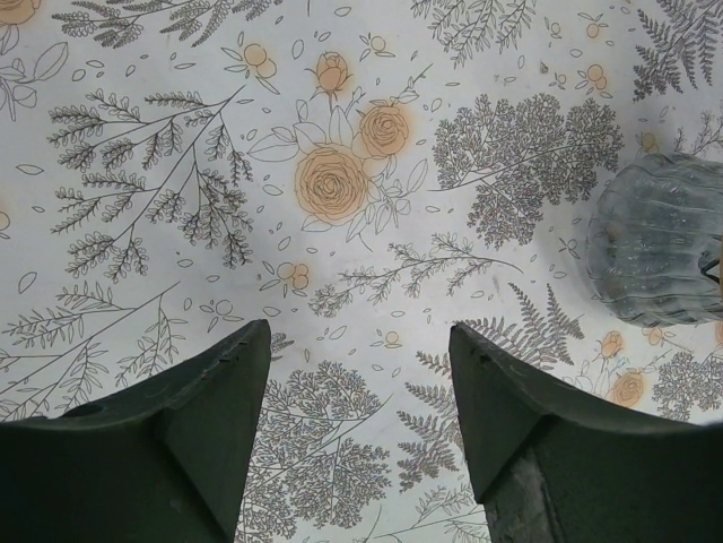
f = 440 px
**Question:** Where along the depth axis is pixel (x=679, y=281), counting from the camera (m)? A rough figure will do. Leave out the unit.
**Answer:** 0.24

**Question:** Where along the depth axis is pixel (x=417, y=320), counting from the camera (m)? A rough figure will do. Leave out the unit.
**Answer:** 0.26

**Question:** Where along the depth axis is pixel (x=355, y=231), counting from the camera (m)? A rough figure will do. Leave out the unit.
**Answer:** 0.24

